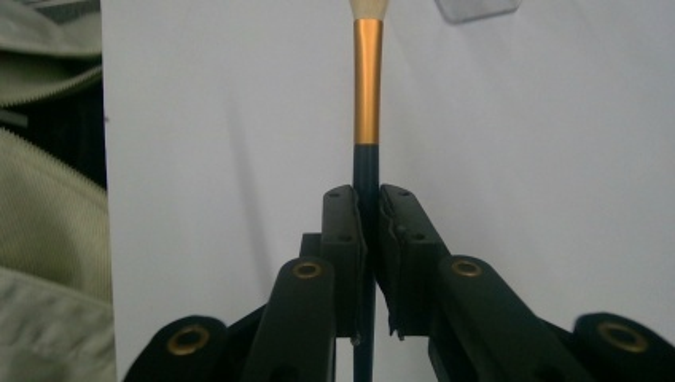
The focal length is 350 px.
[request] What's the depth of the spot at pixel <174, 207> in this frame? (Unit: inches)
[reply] ~8.1 inches
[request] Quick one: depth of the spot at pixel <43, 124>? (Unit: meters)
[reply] ~0.265 meters
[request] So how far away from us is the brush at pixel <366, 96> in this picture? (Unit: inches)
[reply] ~3.4 inches
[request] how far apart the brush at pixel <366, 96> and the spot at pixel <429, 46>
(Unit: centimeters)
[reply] ~19.0 centimeters
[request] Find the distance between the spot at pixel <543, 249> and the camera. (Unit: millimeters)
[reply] ~202 millimeters
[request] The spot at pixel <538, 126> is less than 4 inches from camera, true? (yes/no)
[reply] no
